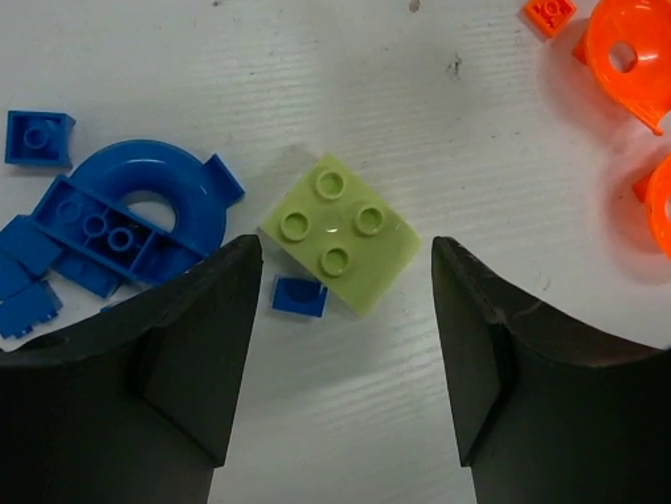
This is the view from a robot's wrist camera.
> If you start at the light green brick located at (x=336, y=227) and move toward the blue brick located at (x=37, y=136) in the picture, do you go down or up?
Up
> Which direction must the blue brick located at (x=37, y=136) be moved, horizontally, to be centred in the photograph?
Right
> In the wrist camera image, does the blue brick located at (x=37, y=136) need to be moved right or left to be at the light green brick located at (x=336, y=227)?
Right
